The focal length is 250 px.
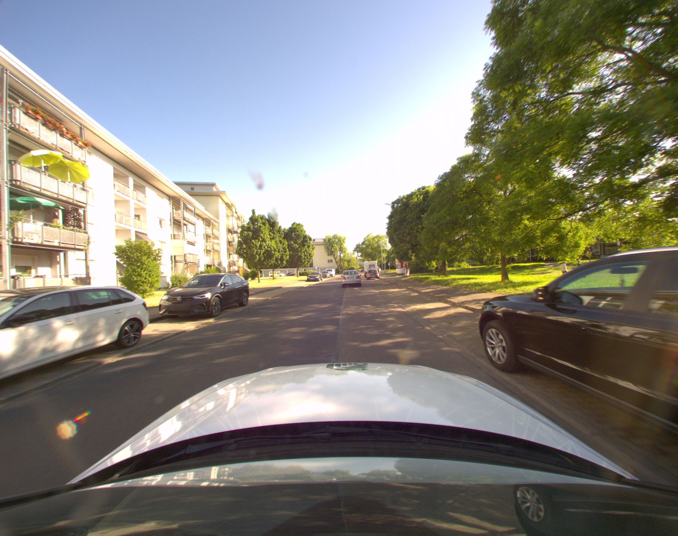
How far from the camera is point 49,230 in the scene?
45.8ft

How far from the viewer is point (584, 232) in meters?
13.6

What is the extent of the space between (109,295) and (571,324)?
312 inches

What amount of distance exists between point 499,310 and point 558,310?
91 centimetres

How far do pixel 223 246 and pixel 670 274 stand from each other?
5989 cm

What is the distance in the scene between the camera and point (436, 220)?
1539cm

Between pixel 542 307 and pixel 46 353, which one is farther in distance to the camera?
pixel 46 353

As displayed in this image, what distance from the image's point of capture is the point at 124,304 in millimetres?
5805

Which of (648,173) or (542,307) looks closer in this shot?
(542,307)

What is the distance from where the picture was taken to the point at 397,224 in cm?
2243

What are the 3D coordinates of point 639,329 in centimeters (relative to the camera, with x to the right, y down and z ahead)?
(223, 47, 191)

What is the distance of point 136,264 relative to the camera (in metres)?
16.5

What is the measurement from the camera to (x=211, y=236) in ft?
151

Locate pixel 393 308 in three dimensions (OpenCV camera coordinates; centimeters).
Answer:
(195, 161, 993)

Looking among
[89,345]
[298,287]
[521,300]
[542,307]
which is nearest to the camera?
[542,307]

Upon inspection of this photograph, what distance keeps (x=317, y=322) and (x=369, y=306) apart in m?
3.67

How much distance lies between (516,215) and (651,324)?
29.5ft

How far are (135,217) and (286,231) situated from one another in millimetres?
26590

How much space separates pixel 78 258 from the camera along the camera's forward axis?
17.9 metres

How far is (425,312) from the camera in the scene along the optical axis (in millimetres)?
8648

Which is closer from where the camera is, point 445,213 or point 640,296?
point 640,296

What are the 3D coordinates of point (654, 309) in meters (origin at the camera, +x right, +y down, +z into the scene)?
(2.55, 0.35, 2.08)

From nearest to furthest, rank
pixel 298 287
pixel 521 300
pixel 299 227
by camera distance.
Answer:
1. pixel 521 300
2. pixel 298 287
3. pixel 299 227
